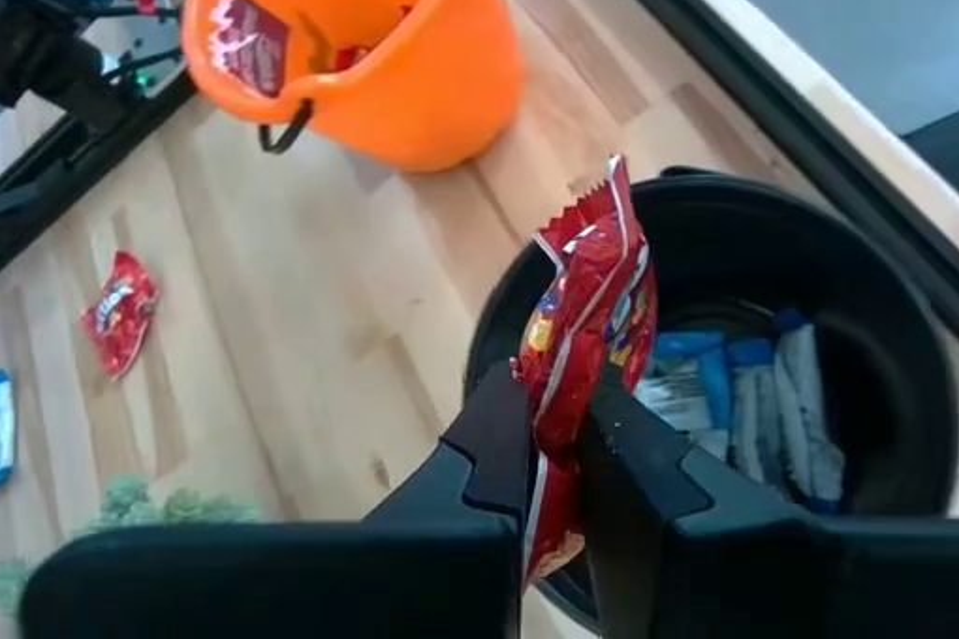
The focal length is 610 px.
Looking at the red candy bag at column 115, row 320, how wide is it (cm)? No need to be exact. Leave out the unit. 4
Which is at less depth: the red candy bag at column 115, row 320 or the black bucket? black bucket
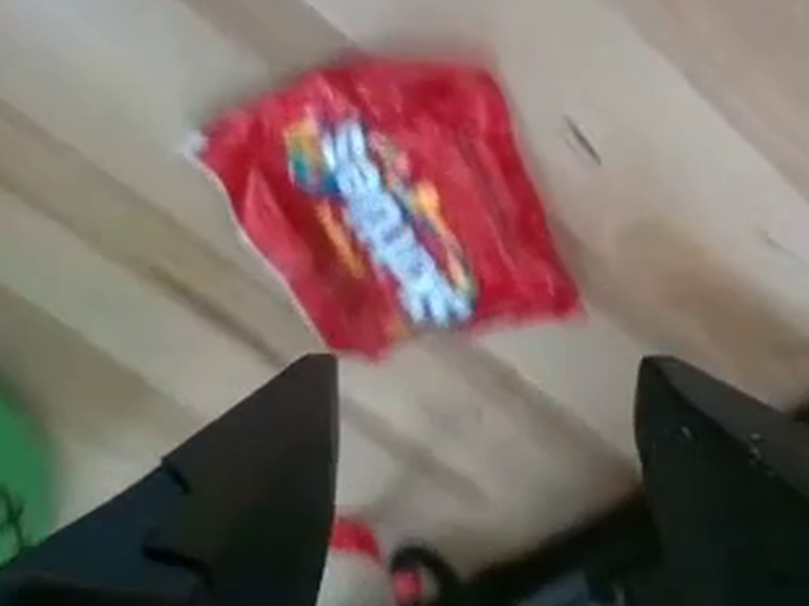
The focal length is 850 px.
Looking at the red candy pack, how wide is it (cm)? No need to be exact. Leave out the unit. 7
